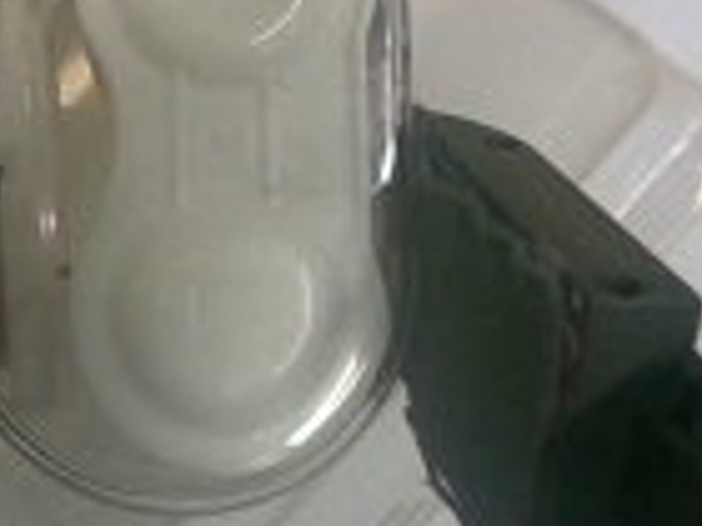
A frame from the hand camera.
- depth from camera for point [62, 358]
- roughly 8cm
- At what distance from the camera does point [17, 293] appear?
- roughly 8cm
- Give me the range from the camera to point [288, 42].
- roughly 8cm
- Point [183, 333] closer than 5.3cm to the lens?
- nope
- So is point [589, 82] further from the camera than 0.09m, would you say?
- yep
